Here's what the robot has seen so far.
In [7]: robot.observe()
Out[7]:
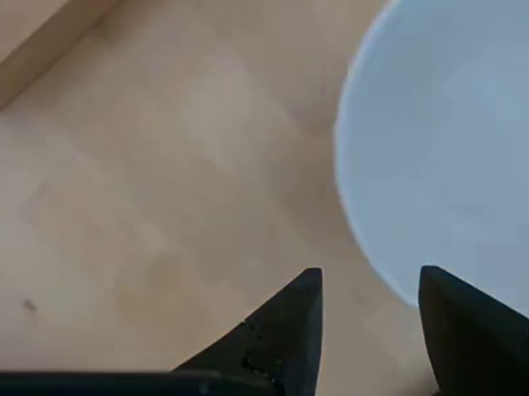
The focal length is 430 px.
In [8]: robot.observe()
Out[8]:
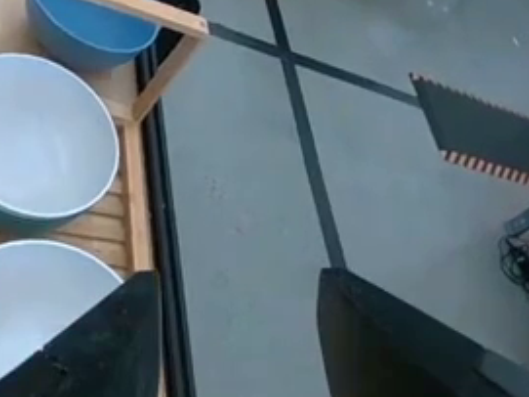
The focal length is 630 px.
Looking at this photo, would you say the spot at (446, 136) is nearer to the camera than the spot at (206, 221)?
no
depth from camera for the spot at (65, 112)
551 mm from the camera.
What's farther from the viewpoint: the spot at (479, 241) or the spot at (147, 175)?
The more distant is the spot at (479, 241).
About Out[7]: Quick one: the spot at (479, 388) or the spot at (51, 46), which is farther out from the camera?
I think the spot at (51, 46).
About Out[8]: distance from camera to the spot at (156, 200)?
Its depth is about 635 mm.
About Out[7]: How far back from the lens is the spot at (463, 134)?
Somewhere near 203 mm.
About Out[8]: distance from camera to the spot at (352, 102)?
Roughly 2629 mm.
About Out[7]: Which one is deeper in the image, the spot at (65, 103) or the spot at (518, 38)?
Looks like the spot at (65, 103).
